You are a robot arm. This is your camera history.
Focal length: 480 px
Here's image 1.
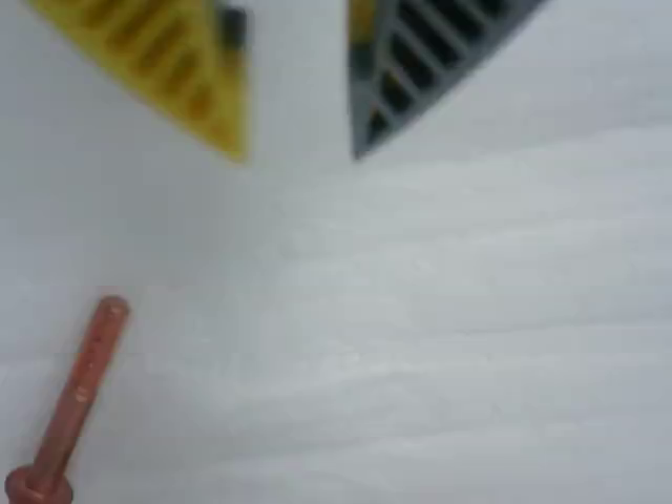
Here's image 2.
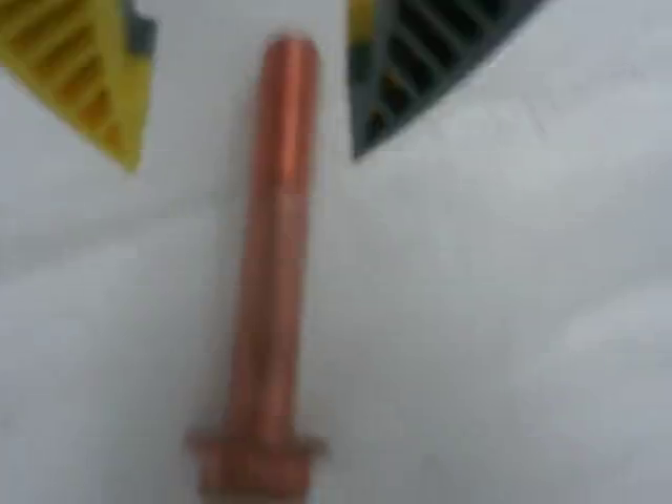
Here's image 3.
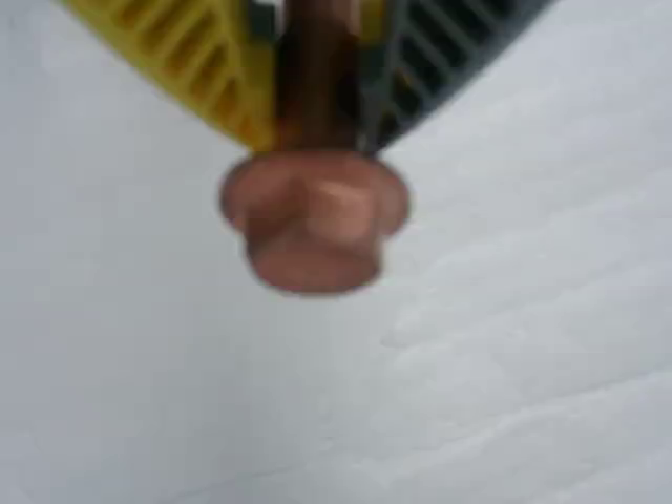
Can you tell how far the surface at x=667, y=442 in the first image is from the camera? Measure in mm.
212 mm
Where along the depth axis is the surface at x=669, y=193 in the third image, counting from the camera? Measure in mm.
267 mm
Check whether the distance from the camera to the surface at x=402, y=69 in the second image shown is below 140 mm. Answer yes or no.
yes
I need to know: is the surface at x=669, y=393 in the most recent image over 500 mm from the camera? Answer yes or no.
no
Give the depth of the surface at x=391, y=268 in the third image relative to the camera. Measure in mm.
293 mm
